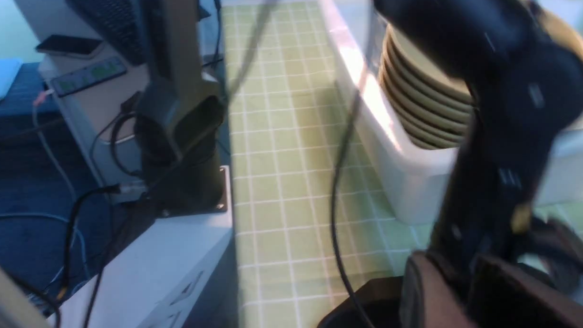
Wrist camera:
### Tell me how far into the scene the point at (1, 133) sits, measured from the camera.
143 cm

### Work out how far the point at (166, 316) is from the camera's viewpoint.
55 cm

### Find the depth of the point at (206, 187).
54 cm

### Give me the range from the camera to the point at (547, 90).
26 cm

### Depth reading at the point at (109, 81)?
93 cm

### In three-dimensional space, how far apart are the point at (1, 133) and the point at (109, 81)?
76 cm

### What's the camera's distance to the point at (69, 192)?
143 cm

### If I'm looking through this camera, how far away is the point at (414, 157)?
43 cm

